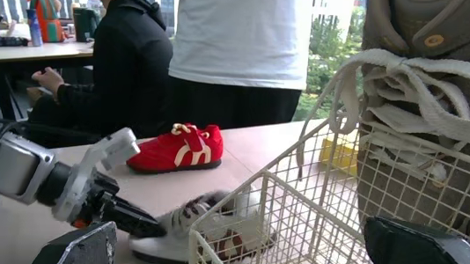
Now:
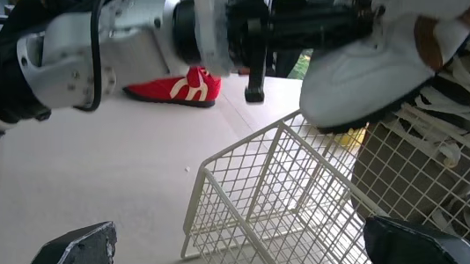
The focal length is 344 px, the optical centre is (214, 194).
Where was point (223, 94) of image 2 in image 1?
[228, 152]
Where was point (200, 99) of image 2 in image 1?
[205, 161]
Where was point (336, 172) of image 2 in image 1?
[327, 214]
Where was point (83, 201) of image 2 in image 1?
out of view
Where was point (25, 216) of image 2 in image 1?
out of view
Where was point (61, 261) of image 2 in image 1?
on the gripper
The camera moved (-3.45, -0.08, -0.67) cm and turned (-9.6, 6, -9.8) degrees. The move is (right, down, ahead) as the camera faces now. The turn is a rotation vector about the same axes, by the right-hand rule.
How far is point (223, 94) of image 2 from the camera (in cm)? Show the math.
Match in image 1: (228, 152)
Lens distortion: small
With the camera's turn undone = (228, 152) rotated by (9.6, -6, 9.8) degrees = (204, 92)
Shift in x = 204 - 223 = -19 px
Pixels from centre = 204 - 214 = -10 px
Depth = (focal length * move right - pixels from centre * move ahead) / shift = (344 * (-3.45) - (-10) * (-0.67)) / (-19) = (-1186.8 - 6.7) / (-19) = -1193.5 / (-19) = 62.8 cm
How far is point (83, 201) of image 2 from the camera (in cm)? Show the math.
Match in image 1: out of view, so can't triangulate
Depth: about 35.5 cm
